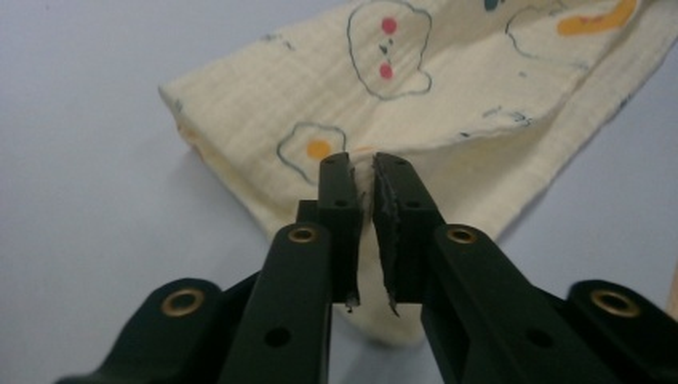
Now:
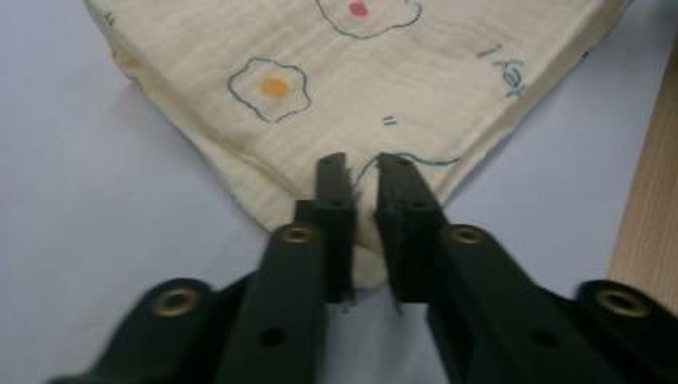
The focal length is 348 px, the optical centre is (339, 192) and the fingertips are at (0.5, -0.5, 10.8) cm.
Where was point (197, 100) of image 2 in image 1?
[249, 170]
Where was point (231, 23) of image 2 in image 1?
[277, 95]
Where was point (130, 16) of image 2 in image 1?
[194, 101]
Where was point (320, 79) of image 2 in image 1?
[357, 138]
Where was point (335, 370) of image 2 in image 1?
out of view
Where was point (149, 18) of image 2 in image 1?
[209, 101]
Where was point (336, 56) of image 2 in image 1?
[369, 117]
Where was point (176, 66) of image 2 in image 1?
[232, 141]
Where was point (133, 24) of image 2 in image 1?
[197, 108]
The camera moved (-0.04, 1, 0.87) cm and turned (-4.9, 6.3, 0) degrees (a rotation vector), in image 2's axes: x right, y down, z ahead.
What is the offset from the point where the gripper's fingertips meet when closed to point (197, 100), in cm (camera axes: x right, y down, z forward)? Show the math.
Same point in image 1: (249, 170)
Lens distortion: small
Corrected for the turn = (249, 170) rotated by (4.9, -6.3, 0) degrees = (206, 139)
Parallax in y = 139 − 100 = 39 px
Pixels from centre = 139 − 192 = -53 px
Depth = (focal length × move down − pixels from centre × move ahead) / parallax = (348 × 1 − (-53) × 0.87) / 39 = (348 − (-46.11)) / 39 = 394.11 / 39 = 10.1 cm
Right of the camera = (x − centre x) × depth / focal length = (197 − 339) × 10.1 / 348 = -4.1 cm
Down from the camera = (y − centre y) × depth / focal length = (100 − 192) × 10.1 / 348 = -2.7 cm
Offset = (right, down, depth) − fingertips = (-4.1, -2.7, 10.1) − (0.5, -0.5, 10.8) = (-4.6, -2.2, -0.7) cm
Between the fingers? no
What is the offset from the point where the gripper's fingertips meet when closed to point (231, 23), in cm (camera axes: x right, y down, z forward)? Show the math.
Same point in image 1: (277, 95)
Lens distortion: small
Corrected for the turn = (277, 95) rotated by (4.9, -6.3, 0) degrees = (234, 59)
Parallax in y = 59 − 23 = 36 px
Pixels from centre = 59 − 192 = -133 px
Depth = (focal length × move down − pixels from centre × move ahead) / parallax = (348 × 1 − (-133) × 0.87) / 36 = (348 − (-115.71)) / 36 = 463.71 / 36 = 12.9 cm
Right of the camera = (x − centre x) × depth / focal length = (231 − 339) × 12.9 / 348 = -4.0 cm
Down from the camera = (y − centre y) × depth / focal length = (23 − 192) × 12.9 / 348 = -6.3 cm
Offset = (right, down, depth) − fingertips = (-4.0, -6.3, 12.9) − (0.5, -0.5, 10.8) = (-4.5, -5.8, 2.1) cm
Between the fingers? no
